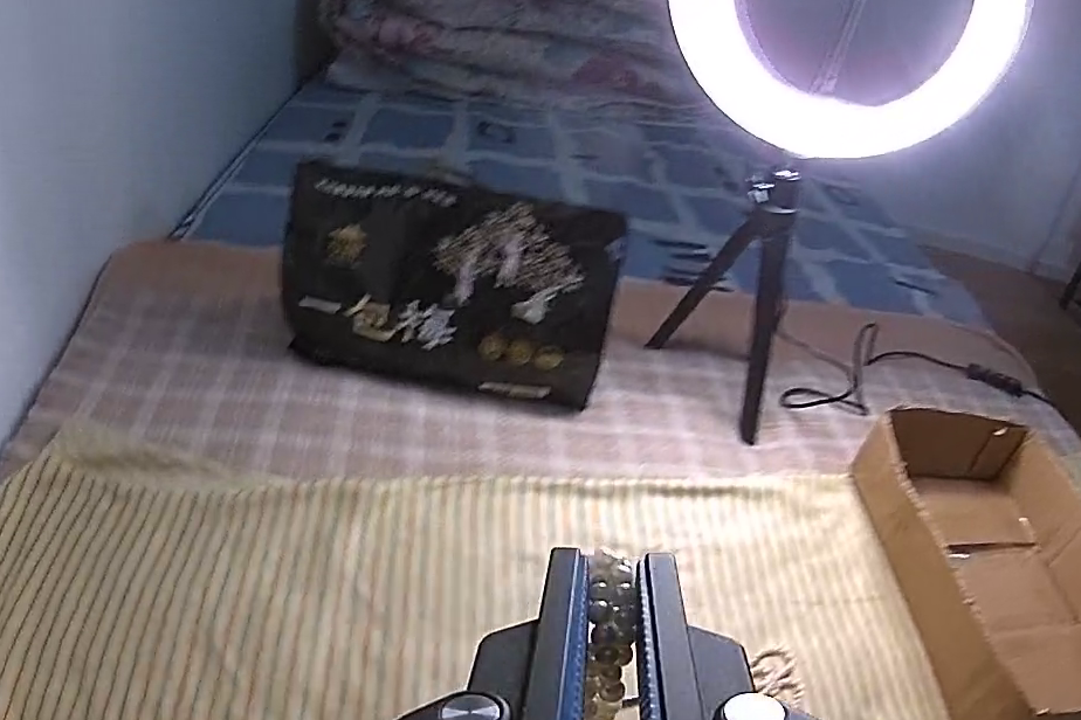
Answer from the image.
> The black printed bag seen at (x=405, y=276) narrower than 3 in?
no
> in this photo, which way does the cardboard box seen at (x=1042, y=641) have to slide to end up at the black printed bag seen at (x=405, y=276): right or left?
left
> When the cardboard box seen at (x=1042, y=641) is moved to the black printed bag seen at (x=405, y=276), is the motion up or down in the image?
up
